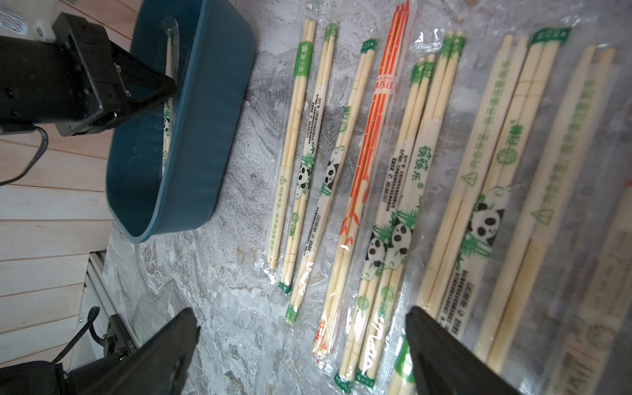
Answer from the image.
In gripper coordinates, how is the box at (191,137) offset from the fingertips? (Unit: centimeters) left: 10.1, up: 4.4 and forward: 13.1
